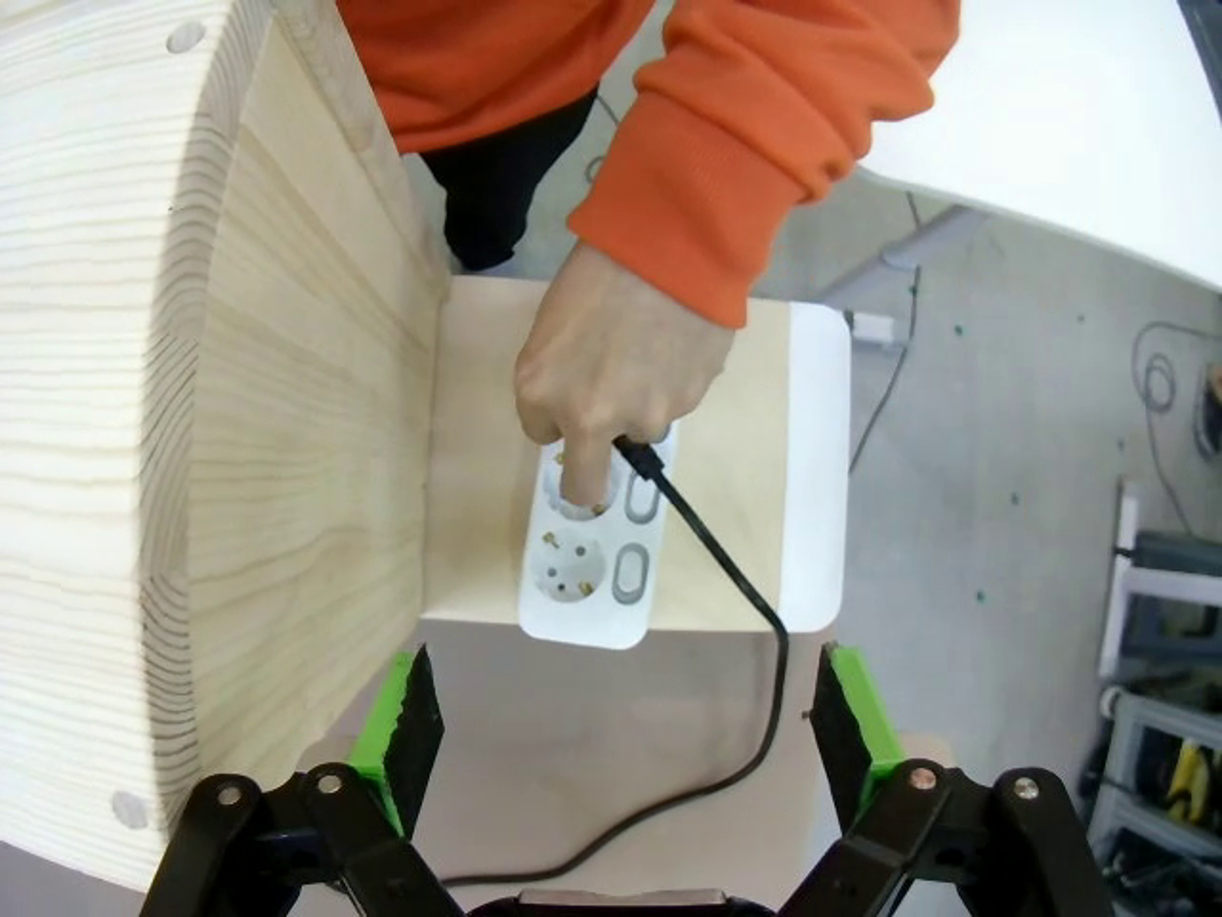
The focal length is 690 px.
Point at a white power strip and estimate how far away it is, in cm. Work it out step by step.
Pixel: (587, 558)
Endpoints: (528, 537), (658, 558)
Size in the image = √((658 - 528)² + (558 - 537)²) = 132 px
True size ≈ 6.7 cm
Distance from the camera = focal length × true size / size in the image = 690 × 6.7 / 132 = 35.0 cm
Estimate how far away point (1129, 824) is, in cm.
121.3
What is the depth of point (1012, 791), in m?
0.08
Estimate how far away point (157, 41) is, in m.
0.09
